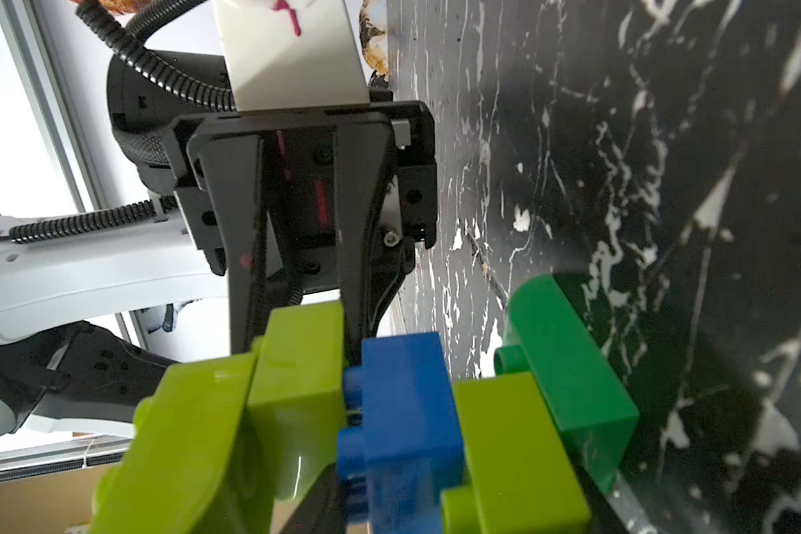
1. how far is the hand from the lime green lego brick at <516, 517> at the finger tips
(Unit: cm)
Estimated at 3 centimetres.
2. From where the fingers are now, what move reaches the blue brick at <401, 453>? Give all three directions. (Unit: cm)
Travel 1 centimetre to the left, 3 centimetres up and 1 centimetre back.
